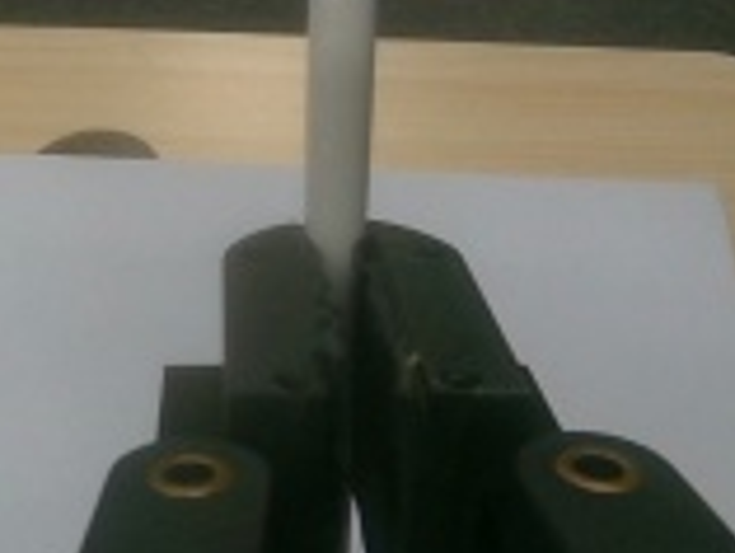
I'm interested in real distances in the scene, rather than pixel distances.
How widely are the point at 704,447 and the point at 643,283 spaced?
0.176ft

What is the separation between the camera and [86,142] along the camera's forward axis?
1.202 ft

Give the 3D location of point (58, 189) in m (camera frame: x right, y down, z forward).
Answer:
(-0.101, -0.028, 0.323)

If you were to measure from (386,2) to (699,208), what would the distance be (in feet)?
3.96

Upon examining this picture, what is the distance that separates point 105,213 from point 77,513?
102mm

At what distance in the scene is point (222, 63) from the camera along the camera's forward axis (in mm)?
397

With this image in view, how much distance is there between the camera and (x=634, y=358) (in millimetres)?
293

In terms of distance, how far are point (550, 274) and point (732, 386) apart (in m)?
0.06

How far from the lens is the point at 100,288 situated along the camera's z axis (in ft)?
0.98

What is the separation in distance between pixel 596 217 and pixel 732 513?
9.8cm

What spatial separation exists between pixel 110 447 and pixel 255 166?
0.11m

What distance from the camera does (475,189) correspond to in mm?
329

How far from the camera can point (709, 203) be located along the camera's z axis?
1.081 ft

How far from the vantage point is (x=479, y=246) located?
0.32 meters

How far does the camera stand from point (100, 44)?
1.322 feet

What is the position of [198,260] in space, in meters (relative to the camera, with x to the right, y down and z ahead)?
(-0.052, -0.005, 0.307)

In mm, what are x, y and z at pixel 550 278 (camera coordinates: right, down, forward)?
(52, 0, 309)

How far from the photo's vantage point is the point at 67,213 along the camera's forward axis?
1.037 feet
